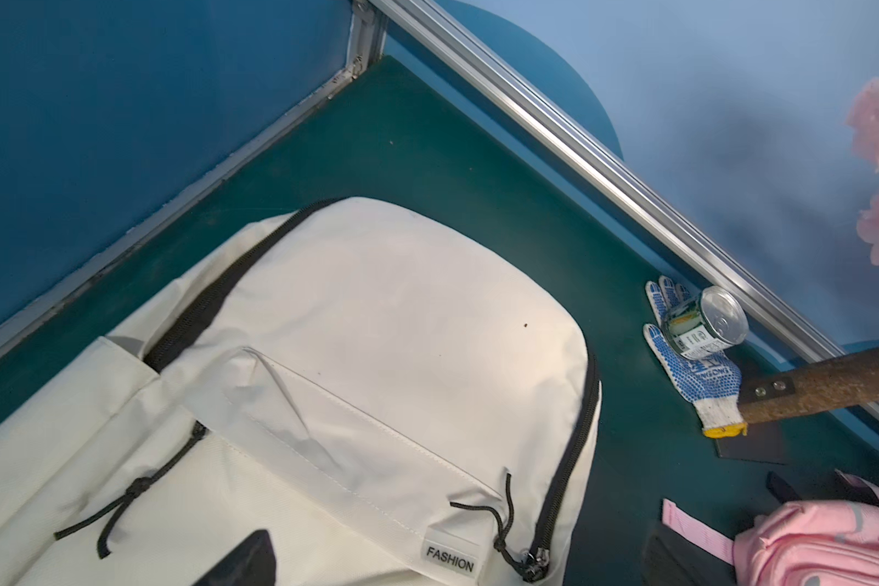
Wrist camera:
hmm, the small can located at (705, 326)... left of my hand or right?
right

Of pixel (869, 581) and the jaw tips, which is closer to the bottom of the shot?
pixel (869, 581)

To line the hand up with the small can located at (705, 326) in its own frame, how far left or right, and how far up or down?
29.0 cm right, then 12.2 cm down

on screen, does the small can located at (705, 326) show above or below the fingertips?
above

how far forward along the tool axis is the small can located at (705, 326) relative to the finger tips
about 32.1 cm

